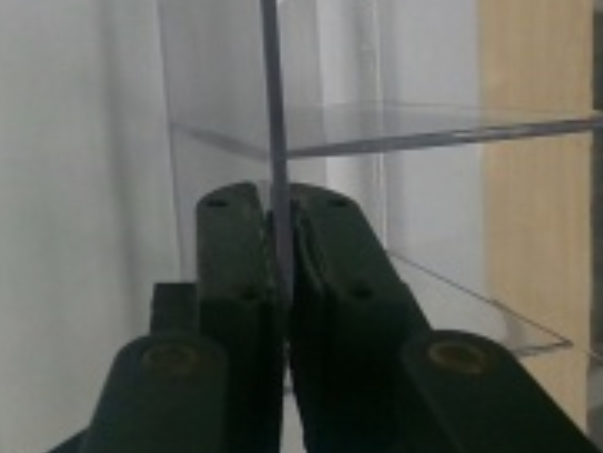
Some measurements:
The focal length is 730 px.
Question: Range to the surface at x=28, y=311, in m? Round it. Return JSON.
Answer: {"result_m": 0.17}

Question: How far from the camera would you say the surface at x=104, y=264 is, in m? Round it. Return JSON.
Answer: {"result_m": 0.18}

Question: the surface at x=94, y=208 or the surface at x=474, y=364 nearer to camera
Return JSON.
Answer: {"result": "surface at x=474, y=364"}

Question: What's the z-distance of the surface at x=141, y=11 from the camera, in m? Round it. Return JSON.
Answer: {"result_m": 0.18}

Question: Estimate the camera's range to the surface at x=8, y=301. (in m) Round it. Return JSON.
Answer: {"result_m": 0.17}

Question: How long would a straight line from the surface at x=8, y=301 to the surface at x=94, y=208 be, in m? Round it. Return JSON.
Answer: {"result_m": 0.03}

Question: Quick check: how far is the surface at x=474, y=364 from the surface at x=141, y=11, in m? Round it. Return JSON.
Answer: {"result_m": 0.13}

Question: depth from camera for the surface at x=108, y=358
(in m) Round it. Return JSON.
Answer: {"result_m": 0.18}

